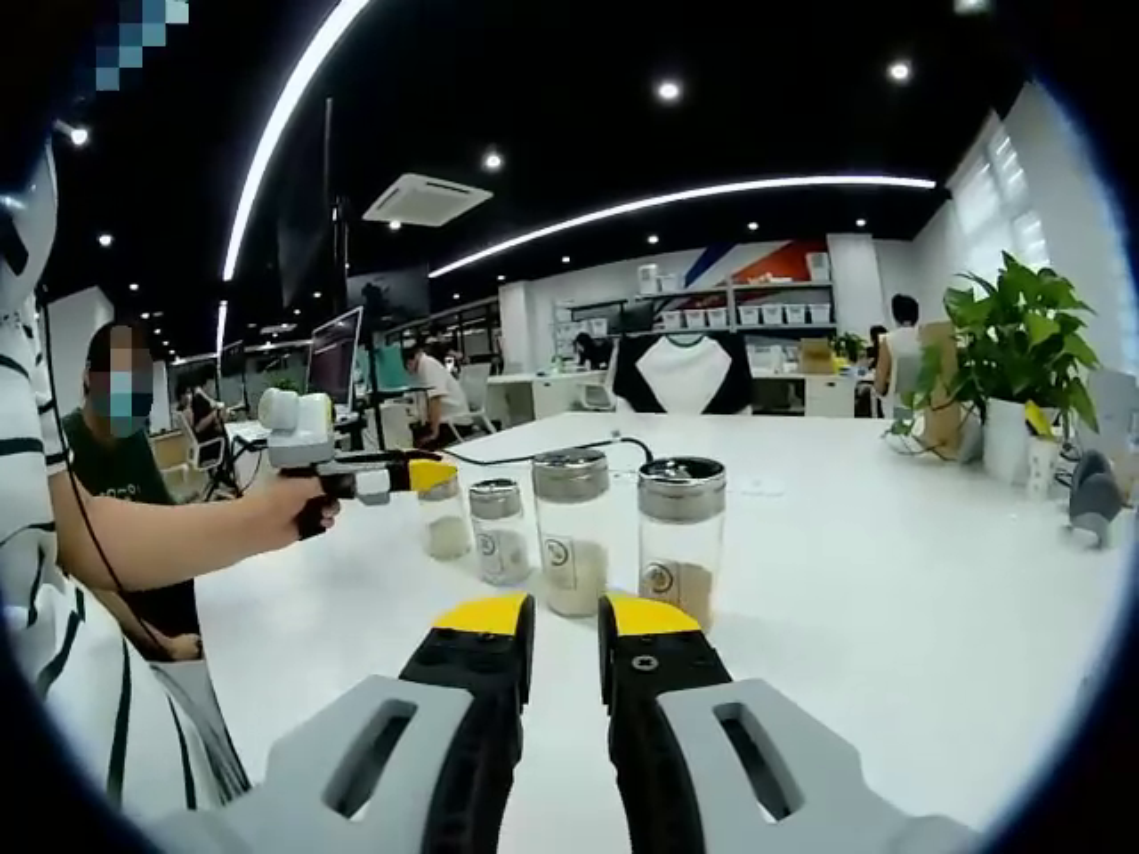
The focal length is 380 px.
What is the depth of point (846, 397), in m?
2.110
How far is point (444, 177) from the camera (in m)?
2.438
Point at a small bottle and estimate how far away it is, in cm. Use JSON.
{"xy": [495, 499], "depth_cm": 30.1}
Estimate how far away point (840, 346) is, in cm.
237.2
